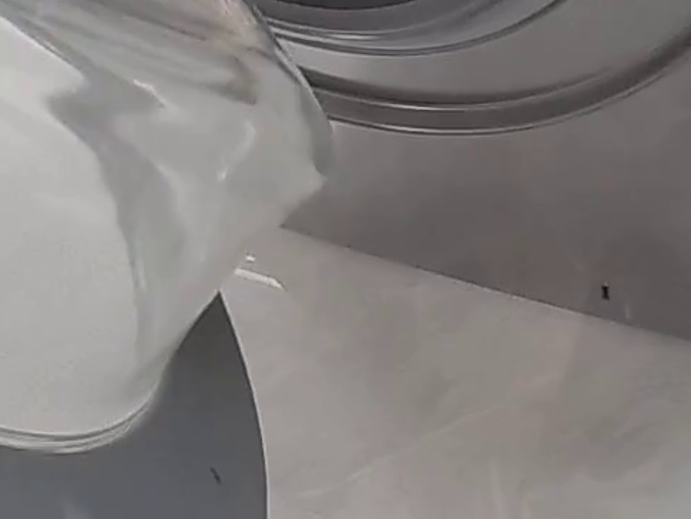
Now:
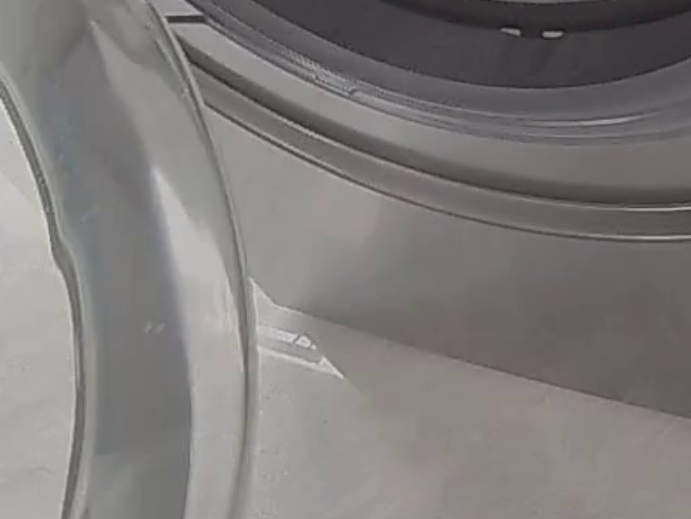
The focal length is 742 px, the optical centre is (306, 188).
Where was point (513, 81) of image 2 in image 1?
[342, 4]
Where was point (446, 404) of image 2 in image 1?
[336, 286]
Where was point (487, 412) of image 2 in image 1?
[370, 293]
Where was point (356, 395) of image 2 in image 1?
[262, 278]
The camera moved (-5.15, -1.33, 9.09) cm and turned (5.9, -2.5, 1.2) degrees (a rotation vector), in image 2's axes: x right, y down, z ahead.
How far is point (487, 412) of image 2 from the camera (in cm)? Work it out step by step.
Same point in image 1: (370, 293)
Lens distortion: too large to triangulate
Estimated depth: about 54.6 cm
